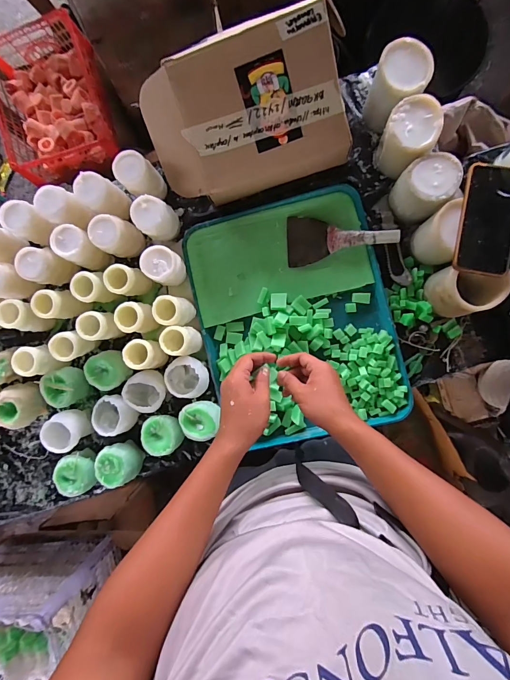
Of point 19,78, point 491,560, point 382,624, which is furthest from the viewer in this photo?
point 19,78

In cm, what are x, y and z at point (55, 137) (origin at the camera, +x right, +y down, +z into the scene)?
(-61.9, -63.1, 103.2)

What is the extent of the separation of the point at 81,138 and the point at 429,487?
1258mm

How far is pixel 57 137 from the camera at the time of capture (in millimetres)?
1030

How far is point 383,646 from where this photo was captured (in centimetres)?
23.8

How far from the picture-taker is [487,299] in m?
0.519

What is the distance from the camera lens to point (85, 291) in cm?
59.2

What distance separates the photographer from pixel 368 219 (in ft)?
2.059

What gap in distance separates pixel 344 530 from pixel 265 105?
0.596 metres

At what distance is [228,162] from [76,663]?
650mm

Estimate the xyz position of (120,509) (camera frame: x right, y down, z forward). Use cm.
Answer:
(-43.0, 53.7, 111.6)

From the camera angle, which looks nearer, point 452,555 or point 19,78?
point 452,555

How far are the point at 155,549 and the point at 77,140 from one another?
1163 millimetres

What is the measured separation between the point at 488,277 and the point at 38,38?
1453 mm

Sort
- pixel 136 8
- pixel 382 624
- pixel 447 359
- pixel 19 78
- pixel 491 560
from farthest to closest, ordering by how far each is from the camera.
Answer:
pixel 19 78 → pixel 136 8 → pixel 447 359 → pixel 491 560 → pixel 382 624

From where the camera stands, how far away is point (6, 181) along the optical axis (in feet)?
4.695

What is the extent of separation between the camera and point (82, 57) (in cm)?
102.6

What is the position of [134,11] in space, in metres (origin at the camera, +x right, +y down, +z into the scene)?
(-0.309, -0.849, 0.844)

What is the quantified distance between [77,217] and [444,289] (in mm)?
623

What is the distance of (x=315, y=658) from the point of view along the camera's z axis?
10.37 inches

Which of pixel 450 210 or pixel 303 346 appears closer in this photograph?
pixel 450 210

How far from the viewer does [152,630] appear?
0.353 meters
